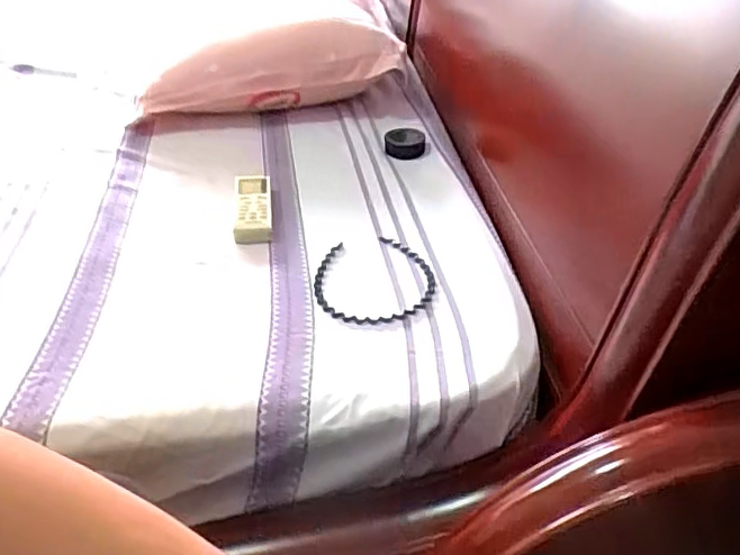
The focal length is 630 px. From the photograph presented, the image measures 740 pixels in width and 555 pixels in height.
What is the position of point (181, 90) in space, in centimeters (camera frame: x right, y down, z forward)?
(-30.8, -30.6, 103.7)

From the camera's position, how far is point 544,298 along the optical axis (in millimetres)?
759

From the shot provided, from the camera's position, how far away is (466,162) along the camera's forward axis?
813 mm

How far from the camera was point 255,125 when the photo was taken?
940 mm

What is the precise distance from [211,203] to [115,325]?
18.3 centimetres

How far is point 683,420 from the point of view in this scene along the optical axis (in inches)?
15.64

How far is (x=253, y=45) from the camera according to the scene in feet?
3.224

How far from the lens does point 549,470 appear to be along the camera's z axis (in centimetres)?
41.4

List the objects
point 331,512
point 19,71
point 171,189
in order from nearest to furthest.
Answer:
point 331,512, point 171,189, point 19,71

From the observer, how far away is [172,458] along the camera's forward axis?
512 mm

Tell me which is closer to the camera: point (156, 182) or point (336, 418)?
point (336, 418)

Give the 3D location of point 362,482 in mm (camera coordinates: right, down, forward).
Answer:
(-6, 180, 556)

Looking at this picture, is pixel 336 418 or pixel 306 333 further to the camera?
pixel 306 333

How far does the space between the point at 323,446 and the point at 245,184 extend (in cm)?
39.1

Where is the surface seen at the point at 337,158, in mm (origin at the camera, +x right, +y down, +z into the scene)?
(-46, -171, 916)

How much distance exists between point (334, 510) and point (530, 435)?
0.185 m

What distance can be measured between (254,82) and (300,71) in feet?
0.242

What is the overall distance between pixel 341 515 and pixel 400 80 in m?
0.700

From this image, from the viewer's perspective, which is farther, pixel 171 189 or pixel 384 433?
pixel 171 189

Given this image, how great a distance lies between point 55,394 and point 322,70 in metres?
0.603

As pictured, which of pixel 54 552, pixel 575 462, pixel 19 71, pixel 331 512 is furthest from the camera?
pixel 19 71

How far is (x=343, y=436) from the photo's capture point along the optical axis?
0.515m

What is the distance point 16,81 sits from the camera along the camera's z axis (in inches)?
44.96
